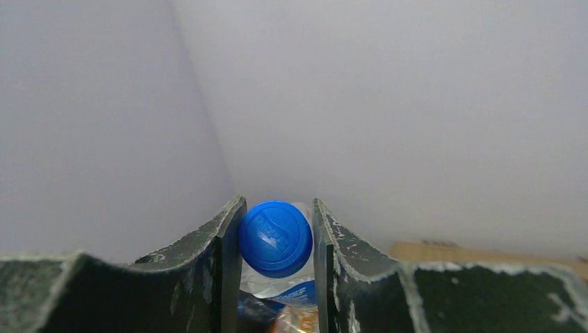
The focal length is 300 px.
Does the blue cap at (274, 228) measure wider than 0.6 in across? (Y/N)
Y
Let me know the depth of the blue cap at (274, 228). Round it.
5 in
